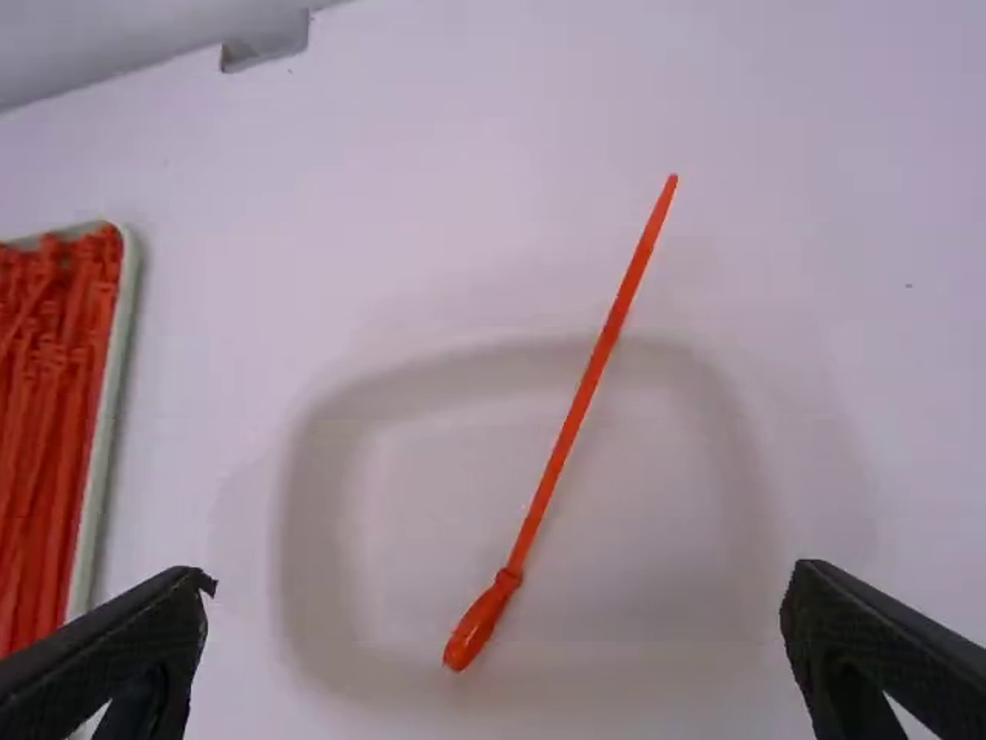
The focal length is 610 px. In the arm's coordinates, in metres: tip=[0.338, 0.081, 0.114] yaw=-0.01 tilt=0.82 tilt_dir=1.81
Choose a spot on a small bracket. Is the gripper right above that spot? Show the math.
Small bracket: pixel (262, 47)
Going straight down, the gripper lands at: (601, 591)
Gap right in the picture ~ -0.202 m
Gap up in the picture ~ 0.343 m
Picture right, in the arm's axes = (cos(yaw), sin(yaw)) = (cos(-0.01), sin(-0.01)) = (1.000, -0.010)
Picture up, in the arm's axes = (-sin(yaw), cos(yaw)) = (0.010, 1.000)
Move = gap right * picture right + gap up * picture up = -0.202 * (1.000, -0.010) + 0.343 * (0.010, 1.000) = (-0.199, 0.345) m
New position = tip + move = (0.338, 0.081) + (-0.199, 0.345) = (0.139, 0.426) m
Distance to move = sqrt((-0.199)**2 + 0.345**2) = 0.398 m
Lined up (within 0.02 m)? 0.398 >= 0.02, so no
